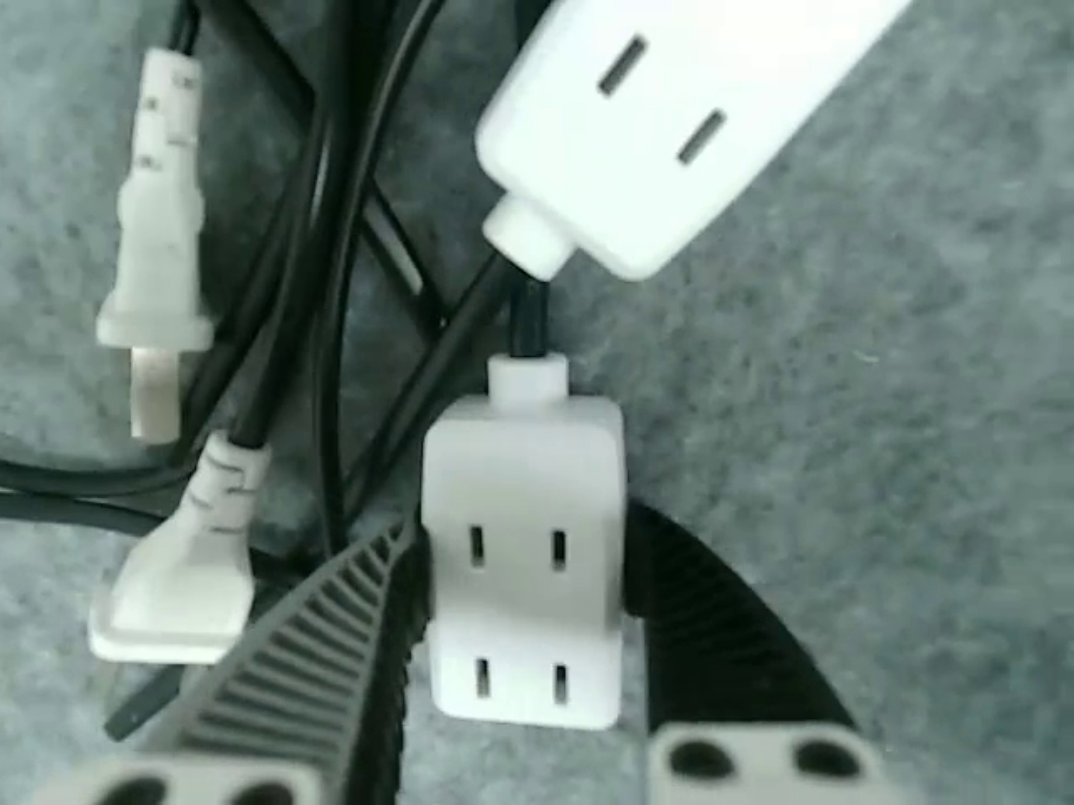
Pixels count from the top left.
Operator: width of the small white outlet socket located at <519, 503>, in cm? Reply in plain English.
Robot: To grasp the small white outlet socket located at <519, 503>, the gripper must open about 2.6 centimeters.
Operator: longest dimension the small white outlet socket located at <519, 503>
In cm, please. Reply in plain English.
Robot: The longest side of the small white outlet socket located at <519, 503> is approximately 4.8 centimeters.
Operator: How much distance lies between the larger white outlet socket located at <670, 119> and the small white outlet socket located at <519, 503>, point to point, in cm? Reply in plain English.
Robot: Measured point to point, the larger white outlet socket located at <670, 119> and the small white outlet socket located at <519, 503> are 5.2 centimeters apart.
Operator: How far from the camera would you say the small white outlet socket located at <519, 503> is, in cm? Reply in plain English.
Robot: The camera is separated from the small white outlet socket located at <519, 503> by 10.3 centimeters.
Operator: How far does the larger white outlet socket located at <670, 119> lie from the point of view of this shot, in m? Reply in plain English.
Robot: In this image, the depth of the larger white outlet socket located at <670, 119> is roughly 0.085 meters.
